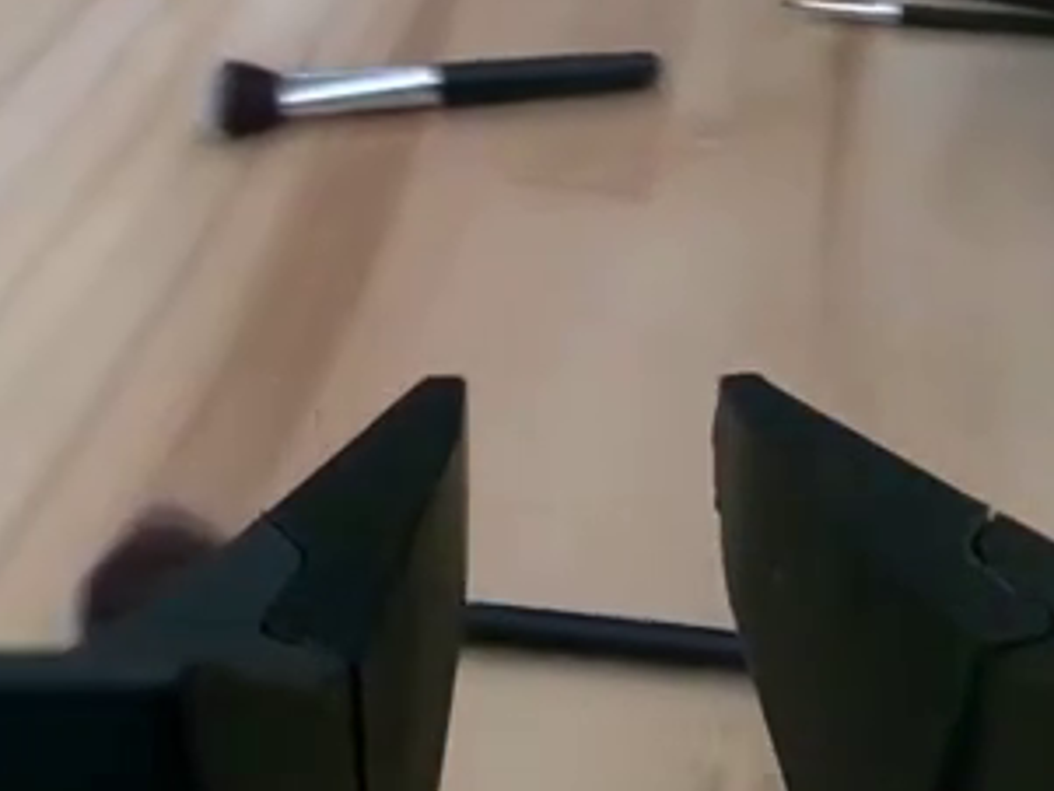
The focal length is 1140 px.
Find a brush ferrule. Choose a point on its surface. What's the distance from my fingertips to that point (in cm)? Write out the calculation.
Where the fingertips would meet: pixel (597, 436), depth ≈ 11.0 cm
Brush ferrule: pixel (393, 85), depth ≈ 33.6 cm
Forward = object depth − fingertip depth = 33.6 − 11.0 = 22.6 cm
Right of the fingertips ≈ -3.9 cm
Down from the fingertips ≈ -6.4 cm
Straight-line distance = √(forward² + right² + down²) = √(22.6² + (-3.9)² + (-6.4)²) = 23.8 cm
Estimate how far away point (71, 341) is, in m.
0.282
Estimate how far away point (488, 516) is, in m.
0.239
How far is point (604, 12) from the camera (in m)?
0.373
